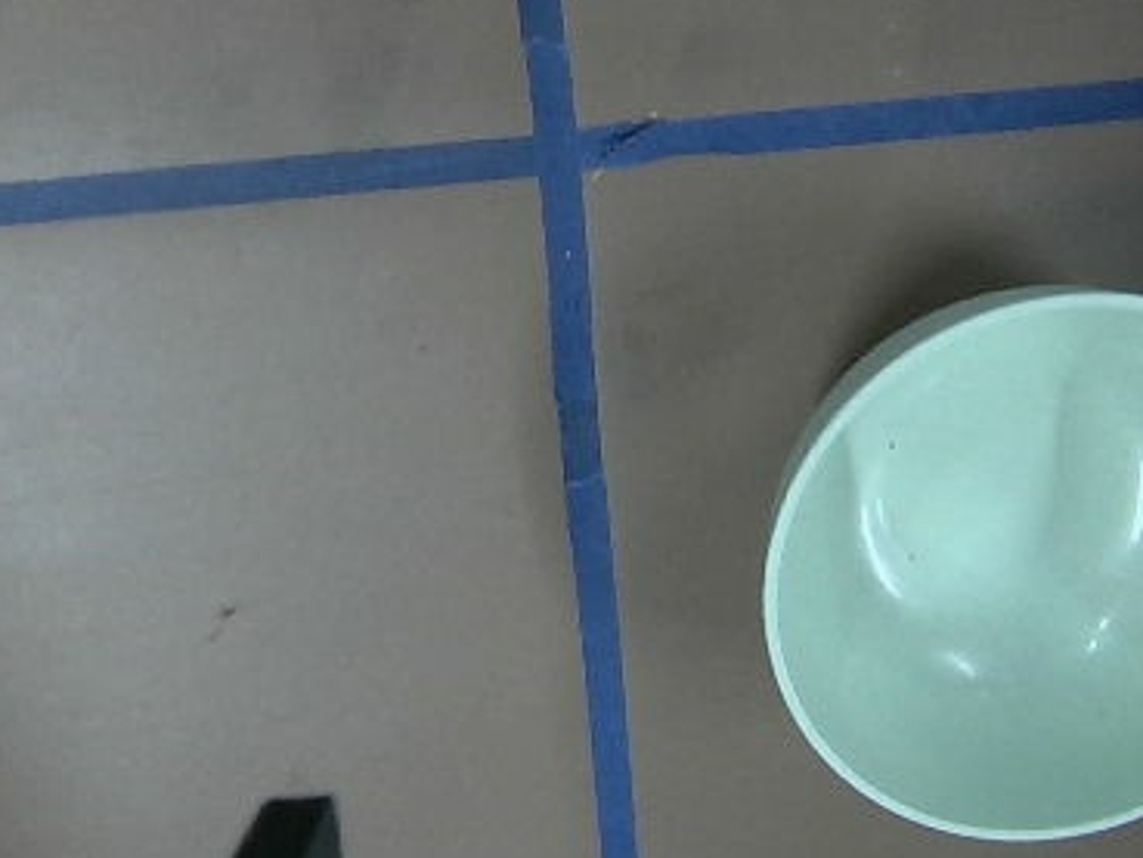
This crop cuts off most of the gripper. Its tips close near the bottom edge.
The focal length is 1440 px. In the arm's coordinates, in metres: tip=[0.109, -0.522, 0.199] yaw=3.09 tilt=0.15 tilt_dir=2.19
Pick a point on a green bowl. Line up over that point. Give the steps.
Green bowl: at (1060, 546)
Spot straight below the gripper: (636, 353)
Error right in the picture ≈ 0.108 m
Error up in the picture ≈ -0.056 m
Picture right, in the arm's axes = (cos(yaw), sin(yaw)) = (cos(3.09), sin(3.09)) = (-0.999, 0.052)
Picture up, in the arm's axes = (-sin(yaw), cos(yaw)) = (-0.052, -0.999)
Move = error right × picture right + error up × picture up = 0.108 × (-0.999, 0.052) + (-0.056) × (-0.052, -0.999) = (-0.105, 0.062) m
New position = tip + move = (0.109, -0.522) + (-0.105, 0.062) = (0.004, -0.460) m
Distance to move = √((-0.105)² + 0.062²) = 0.122 m
Lined up already (within 0.02 m)? 0.122 ≥ 0.02, so no
